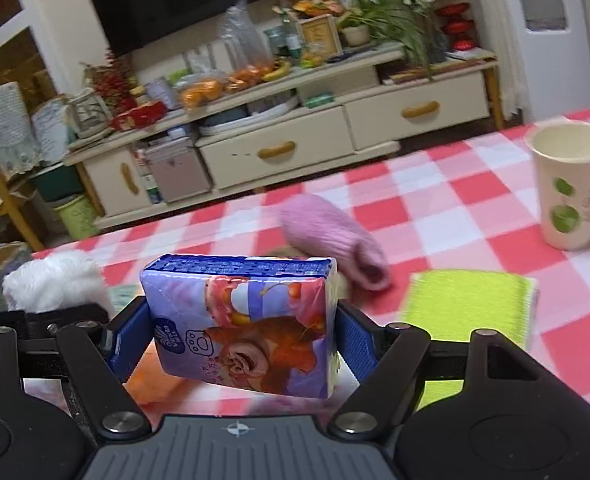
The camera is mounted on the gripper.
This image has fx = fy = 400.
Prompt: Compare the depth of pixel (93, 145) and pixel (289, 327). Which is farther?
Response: Pixel (93, 145).

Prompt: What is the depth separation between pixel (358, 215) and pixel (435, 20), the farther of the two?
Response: 87.9 cm.

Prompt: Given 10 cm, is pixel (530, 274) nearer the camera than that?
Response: No.

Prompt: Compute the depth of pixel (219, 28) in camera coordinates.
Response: 141.2 cm.

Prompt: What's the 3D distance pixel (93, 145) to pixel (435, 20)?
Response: 142.6 cm.

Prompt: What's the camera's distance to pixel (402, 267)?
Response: 30.9 cm.

